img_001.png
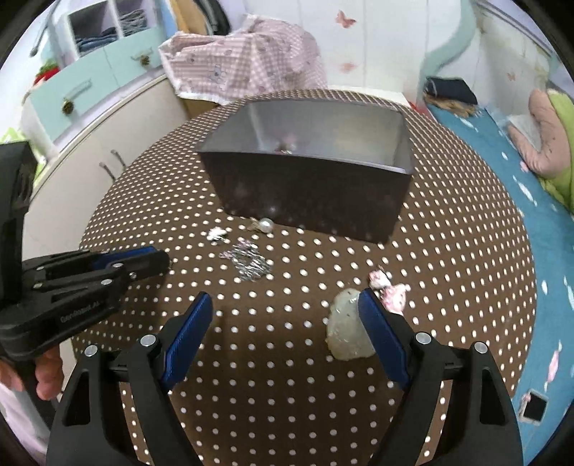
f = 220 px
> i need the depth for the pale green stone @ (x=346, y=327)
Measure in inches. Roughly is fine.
The pale green stone @ (x=346, y=327) sits about 5in away.
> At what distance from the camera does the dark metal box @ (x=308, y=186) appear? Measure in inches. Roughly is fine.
I'd say 5in.
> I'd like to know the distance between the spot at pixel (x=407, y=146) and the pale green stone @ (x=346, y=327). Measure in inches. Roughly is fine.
My estimate is 5in.
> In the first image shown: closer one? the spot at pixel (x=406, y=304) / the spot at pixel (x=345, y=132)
I'd say the spot at pixel (x=406, y=304).
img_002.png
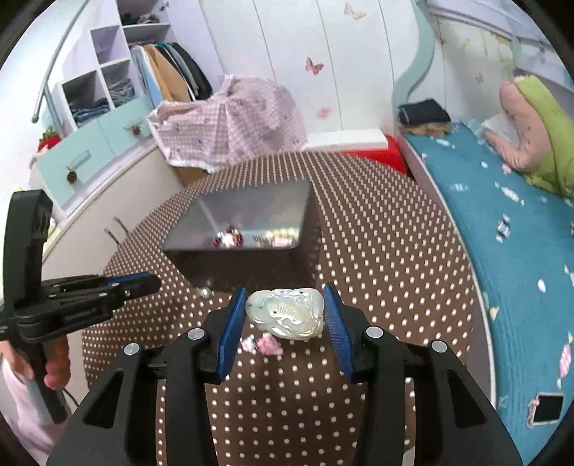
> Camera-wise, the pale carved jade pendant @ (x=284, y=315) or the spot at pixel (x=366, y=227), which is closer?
Going with the pale carved jade pendant @ (x=284, y=315).
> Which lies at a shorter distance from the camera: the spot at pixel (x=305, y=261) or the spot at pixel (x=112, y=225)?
The spot at pixel (x=305, y=261).
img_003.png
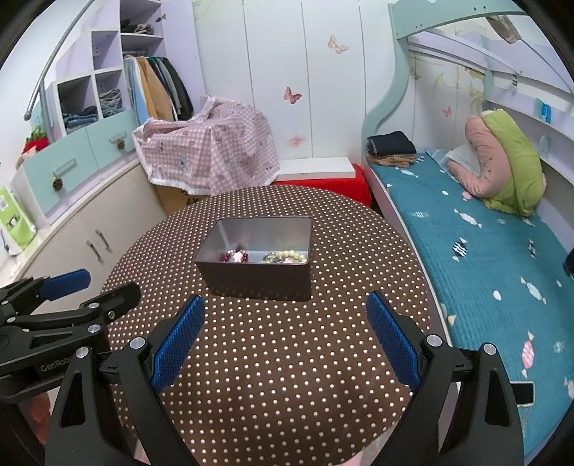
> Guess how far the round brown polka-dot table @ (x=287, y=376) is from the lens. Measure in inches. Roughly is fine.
Close to 8in.
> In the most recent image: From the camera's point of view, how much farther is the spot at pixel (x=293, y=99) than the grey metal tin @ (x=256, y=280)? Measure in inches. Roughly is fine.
About 43in further away.
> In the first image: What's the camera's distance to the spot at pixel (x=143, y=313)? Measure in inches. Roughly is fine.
Its depth is about 6in.
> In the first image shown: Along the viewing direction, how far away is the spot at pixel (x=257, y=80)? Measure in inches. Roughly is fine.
Roughly 26in from the viewpoint.
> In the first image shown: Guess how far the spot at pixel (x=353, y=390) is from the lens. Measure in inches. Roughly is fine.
Close to 4in.
